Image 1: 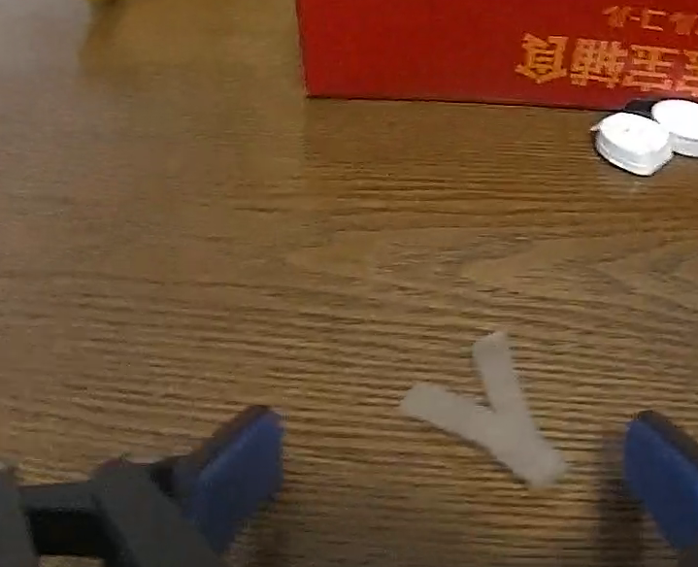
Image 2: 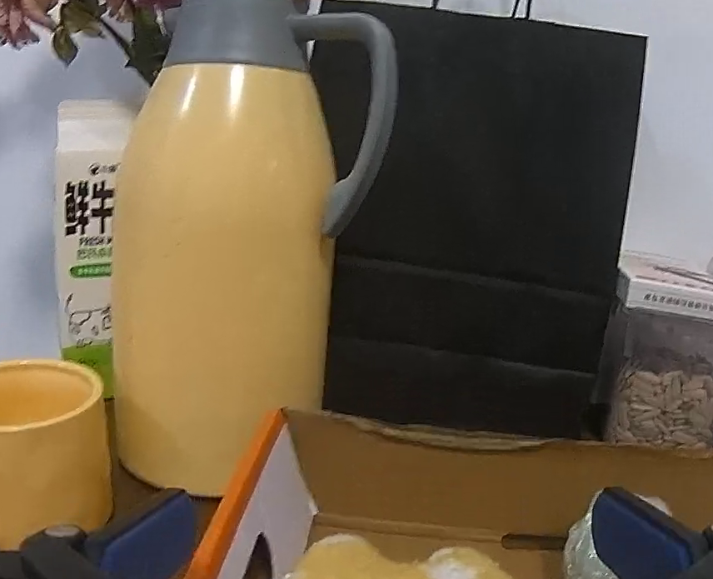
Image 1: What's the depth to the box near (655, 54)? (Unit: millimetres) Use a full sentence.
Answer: The box near (655, 54) has a depth from the camera of 253 millimeters.
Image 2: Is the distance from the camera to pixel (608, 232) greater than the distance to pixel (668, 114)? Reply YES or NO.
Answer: NO
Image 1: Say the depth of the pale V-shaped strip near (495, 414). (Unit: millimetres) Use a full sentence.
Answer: Measured from the camera, the pale V-shaped strip near (495, 414) is 170 millimeters away.
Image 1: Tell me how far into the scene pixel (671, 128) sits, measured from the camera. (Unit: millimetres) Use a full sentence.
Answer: The z-distance from the camera to pixel (671, 128) is 250 millimeters.
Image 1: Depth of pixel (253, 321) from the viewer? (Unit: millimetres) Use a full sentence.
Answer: In camera coordinates, pixel (253, 321) has a depth of 200 millimeters.
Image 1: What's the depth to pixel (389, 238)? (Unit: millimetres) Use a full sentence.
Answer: Measured from the camera, pixel (389, 238) is 224 millimeters away.
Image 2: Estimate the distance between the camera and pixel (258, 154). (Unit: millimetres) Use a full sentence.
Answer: The distance from the camera to pixel (258, 154) comes out to 325 millimeters.
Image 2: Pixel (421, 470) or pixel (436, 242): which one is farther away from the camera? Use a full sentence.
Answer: Between pixel (421, 470) and pixel (436, 242), the more distant from the lens is pixel (436, 242).
